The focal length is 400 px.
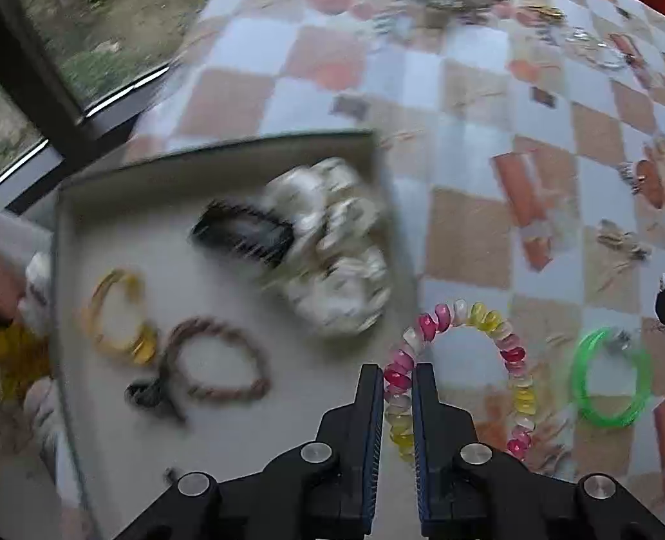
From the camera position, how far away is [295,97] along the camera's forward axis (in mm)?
276

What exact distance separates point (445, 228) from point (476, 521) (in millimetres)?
219

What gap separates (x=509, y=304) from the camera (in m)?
0.25

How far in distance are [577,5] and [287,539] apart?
57.7 centimetres

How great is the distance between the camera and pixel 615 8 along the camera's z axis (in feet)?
1.20

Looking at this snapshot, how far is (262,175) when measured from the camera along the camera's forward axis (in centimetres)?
24.6

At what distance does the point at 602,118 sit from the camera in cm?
29.9

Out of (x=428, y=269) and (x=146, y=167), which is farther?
(x=428, y=269)

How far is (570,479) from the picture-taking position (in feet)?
0.71

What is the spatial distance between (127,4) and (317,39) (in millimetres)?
1709

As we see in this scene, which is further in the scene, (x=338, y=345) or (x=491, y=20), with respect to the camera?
(x=491, y=20)

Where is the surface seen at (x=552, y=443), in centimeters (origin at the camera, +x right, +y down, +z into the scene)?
(14.8, 12.2, 22.4)

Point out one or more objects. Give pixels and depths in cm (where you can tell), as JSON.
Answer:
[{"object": "cream patterned fabric scrunchie", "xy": [337, 246], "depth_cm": 21.5}, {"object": "dark knot", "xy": [221, 359], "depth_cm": 22.3}, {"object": "yellow translucent bangle", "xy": [119, 317]}, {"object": "neon green thin plastic bangle", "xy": [613, 381]}]

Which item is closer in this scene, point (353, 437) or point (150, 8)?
point (353, 437)

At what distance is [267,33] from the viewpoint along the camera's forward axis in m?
0.29

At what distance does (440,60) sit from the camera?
0.30 m

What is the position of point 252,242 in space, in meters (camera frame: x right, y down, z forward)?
(-0.042, -0.014, 0.203)

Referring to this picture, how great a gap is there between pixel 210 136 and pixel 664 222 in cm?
40.0
